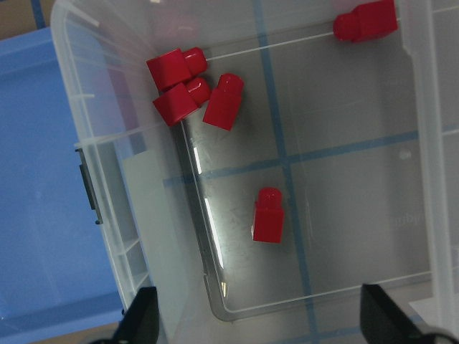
<question>Give me the side offset to the lone block, measured from the fingertips. I need it in millimeters.</question>
<answer>right: 28 mm</answer>
<question>Report the distance the lone block lies ahead of the fingertips along the gripper's heading. I need it in millimeters.</question>
<answer>201 mm</answer>
